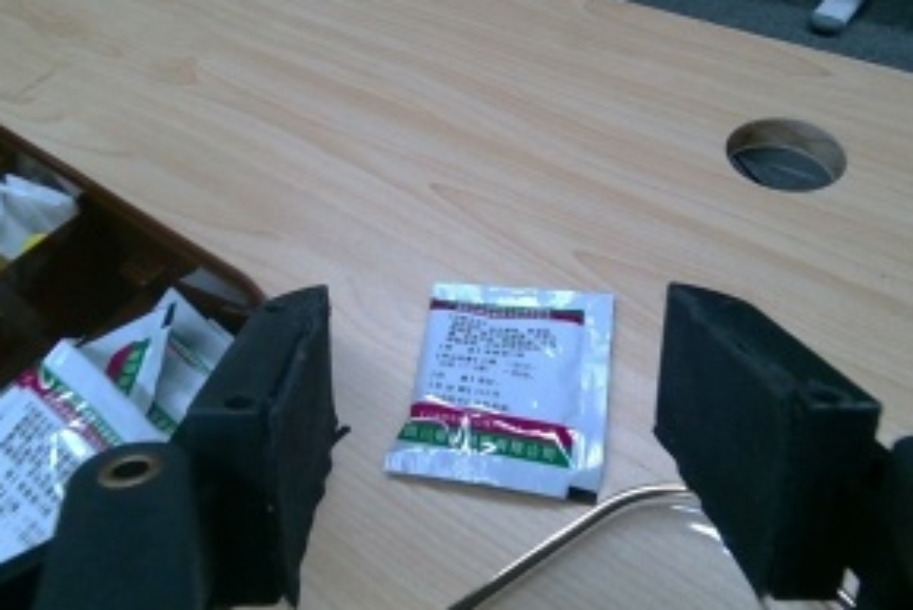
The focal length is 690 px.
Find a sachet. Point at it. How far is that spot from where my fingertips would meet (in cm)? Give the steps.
Where the fingertips would meet: pixel (492, 327), depth: about 11.2 cm
Sachet: pixel (503, 387), depth: about 23.9 cm
Ahead = object depth - fingertip depth = 23.9 - 11.2 = 12.7 cm
Right of the fingertips: about 1.4 cm
Down from the fingertips: about 2.8 cm
Total distance = sqrt(ahead^2 + right^2 + down^2) = sqrt(12.7^2 + 1.4^2 + 2.8^2) = 13.1 cm
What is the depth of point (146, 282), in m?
0.270
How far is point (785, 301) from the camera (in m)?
0.256
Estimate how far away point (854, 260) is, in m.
0.265
